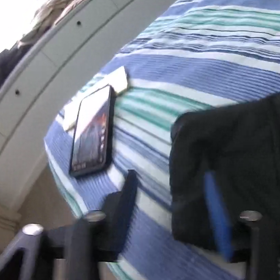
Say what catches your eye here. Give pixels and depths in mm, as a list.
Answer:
- phone [92,131]: 288 mm

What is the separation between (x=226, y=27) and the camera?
0.897 feet

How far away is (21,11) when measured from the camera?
1571 millimetres

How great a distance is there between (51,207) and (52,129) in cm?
109.9

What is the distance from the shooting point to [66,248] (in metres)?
0.07

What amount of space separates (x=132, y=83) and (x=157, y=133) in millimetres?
118

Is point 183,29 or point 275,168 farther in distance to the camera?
point 183,29

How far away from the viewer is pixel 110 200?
97 mm

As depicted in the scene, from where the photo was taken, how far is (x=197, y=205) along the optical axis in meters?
0.14

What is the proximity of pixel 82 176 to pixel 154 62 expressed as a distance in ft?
0.67

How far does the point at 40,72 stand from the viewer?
1.24 m

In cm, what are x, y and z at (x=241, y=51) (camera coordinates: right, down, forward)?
(12.9, -11.4, 23.2)

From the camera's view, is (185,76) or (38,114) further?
(38,114)

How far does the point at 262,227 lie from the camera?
6.4 centimetres

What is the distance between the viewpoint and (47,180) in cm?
145.8

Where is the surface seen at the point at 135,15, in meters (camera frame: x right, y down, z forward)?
(-0.062, -0.935, 1.400)

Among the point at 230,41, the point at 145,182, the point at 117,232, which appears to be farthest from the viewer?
the point at 230,41

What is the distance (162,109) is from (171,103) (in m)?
0.01
